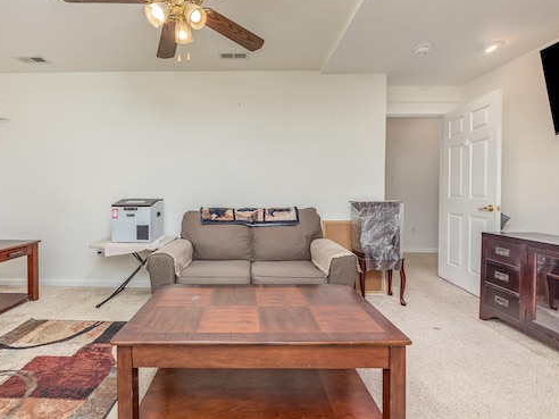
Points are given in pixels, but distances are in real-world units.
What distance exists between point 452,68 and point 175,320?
3.72m

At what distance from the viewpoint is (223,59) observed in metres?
3.01

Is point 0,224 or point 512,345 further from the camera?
point 0,224

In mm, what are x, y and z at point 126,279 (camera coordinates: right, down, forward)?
(-1737, 794, 3213)

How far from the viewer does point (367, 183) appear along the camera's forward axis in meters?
3.55

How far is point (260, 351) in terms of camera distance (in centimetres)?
121

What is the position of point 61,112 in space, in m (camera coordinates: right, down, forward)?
(-2.56, -1.13, 3.19)

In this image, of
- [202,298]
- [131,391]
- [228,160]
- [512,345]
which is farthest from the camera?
[228,160]

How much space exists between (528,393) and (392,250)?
1.46 m

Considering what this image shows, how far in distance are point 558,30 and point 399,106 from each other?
4.84 feet

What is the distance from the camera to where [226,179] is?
340 cm

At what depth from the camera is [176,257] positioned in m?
2.37

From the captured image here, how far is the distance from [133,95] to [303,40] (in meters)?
2.00

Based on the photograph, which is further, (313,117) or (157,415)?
(313,117)

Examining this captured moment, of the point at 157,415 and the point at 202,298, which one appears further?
the point at 202,298

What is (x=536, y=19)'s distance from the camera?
249 centimetres

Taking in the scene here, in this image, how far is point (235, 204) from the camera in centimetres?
343

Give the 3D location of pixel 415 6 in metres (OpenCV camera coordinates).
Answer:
(0.95, -1.45, 2.19)

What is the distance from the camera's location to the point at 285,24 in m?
2.45

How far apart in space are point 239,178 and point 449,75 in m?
2.68

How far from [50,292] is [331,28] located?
3.86m

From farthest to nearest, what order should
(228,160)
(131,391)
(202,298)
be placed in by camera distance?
(228,160), (202,298), (131,391)

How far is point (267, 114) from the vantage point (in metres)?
3.40
